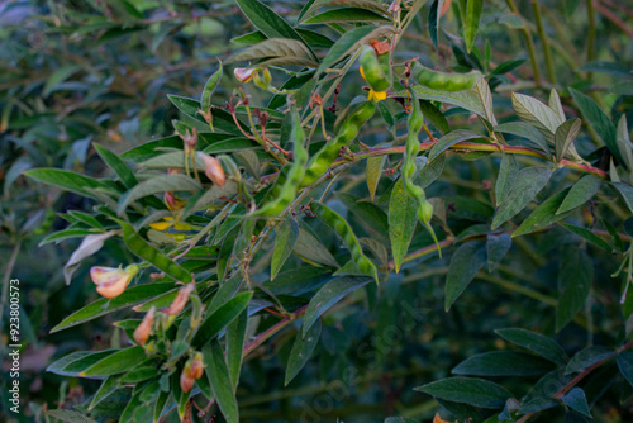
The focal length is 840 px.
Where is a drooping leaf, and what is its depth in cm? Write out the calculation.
Position in the image: (115, 304)
Edges: (51, 329), (172, 284)
Apparent size = sqrt((172 - 51)^2 + (329 - 284)^2) = 129 px
Real size: about 7.4 cm
Distance from the camera = focal length * real size / apparent size = 840 * 7.4 / 129 = 48.2 cm
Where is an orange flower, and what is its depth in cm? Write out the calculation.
Position in the image: (112, 279)
Edges: (93, 281), (137, 272)
Apparent size = sqrt((137 - 93)^2 + (281 - 272)^2) = 45 px
Real size: about 2.3 cm
Distance from the camera = focal length * real size / apparent size = 840 * 2.3 / 45 = 42.9 cm
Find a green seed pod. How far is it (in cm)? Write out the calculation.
Position in the image: (291, 175)
Edges: (272, 215), (298, 112)
Apparent size = sqrt((298 - 272)^2 + (215 - 112)^2) = 106 px
Real size: about 5.0 cm
Distance from the camera = focal length * real size / apparent size = 840 * 5.0 / 106 = 39.6 cm
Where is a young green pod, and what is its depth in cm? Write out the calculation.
Position in the image: (346, 237)
Edges: (317, 202), (377, 281)
Apparent size = sqrt((377 - 317)^2 + (281 - 202)^2) = 99 px
Real size: about 5.4 cm
Distance from the camera = focal length * real size / apparent size = 840 * 5.4 / 99 = 45.8 cm
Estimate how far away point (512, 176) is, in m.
0.495
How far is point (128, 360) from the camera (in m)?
0.440
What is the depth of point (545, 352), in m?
0.610
